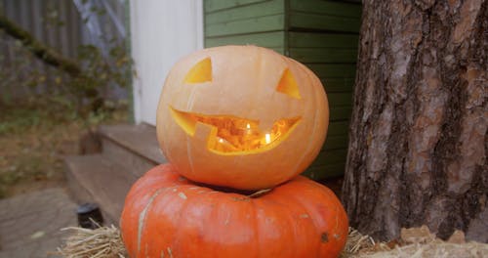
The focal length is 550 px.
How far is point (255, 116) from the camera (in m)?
0.840
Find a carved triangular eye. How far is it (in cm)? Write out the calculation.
Position in the image: (288, 85)
Endpoints: (283, 71), (295, 98)
Apparent size = √((295 - 283)² + (98 - 71)²) = 30 px
Physical size ≈ 4.7 cm
Distance = focal length × physical size / apparent size = 550 × 4.7 / 30 = 86.2 cm
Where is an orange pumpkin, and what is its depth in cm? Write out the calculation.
Position in the image: (241, 116)
Endpoints: (157, 114), (327, 120)
Apparent size = √((327 - 157)² + (120 - 114)²) = 170 px
Physical size ≈ 26.8 cm
Distance = focal length × physical size / apparent size = 550 × 26.8 / 170 = 86.7 cm
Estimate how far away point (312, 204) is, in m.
0.868
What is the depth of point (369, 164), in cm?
100.0
